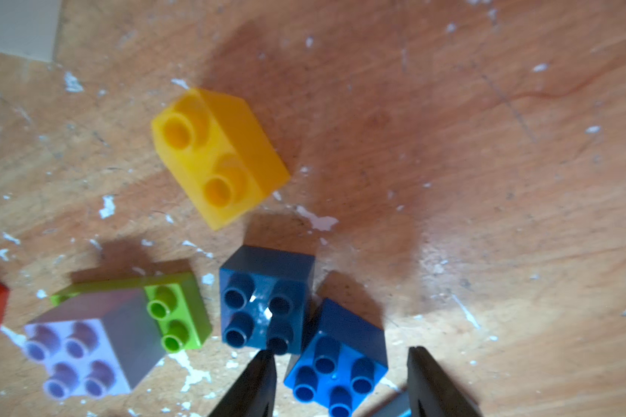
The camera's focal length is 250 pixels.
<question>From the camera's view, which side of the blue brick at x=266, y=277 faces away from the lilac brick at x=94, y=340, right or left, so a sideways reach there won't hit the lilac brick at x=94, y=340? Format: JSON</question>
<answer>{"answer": "right"}</answer>
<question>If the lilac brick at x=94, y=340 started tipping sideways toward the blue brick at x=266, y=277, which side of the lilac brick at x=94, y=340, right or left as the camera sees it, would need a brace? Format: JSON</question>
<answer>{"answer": "right"}</answer>
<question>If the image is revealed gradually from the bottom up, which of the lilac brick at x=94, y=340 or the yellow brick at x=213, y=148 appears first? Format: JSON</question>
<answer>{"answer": "the lilac brick"}</answer>
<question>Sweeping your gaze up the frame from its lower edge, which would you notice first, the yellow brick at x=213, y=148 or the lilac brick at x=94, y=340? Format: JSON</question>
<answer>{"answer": "the lilac brick"}</answer>
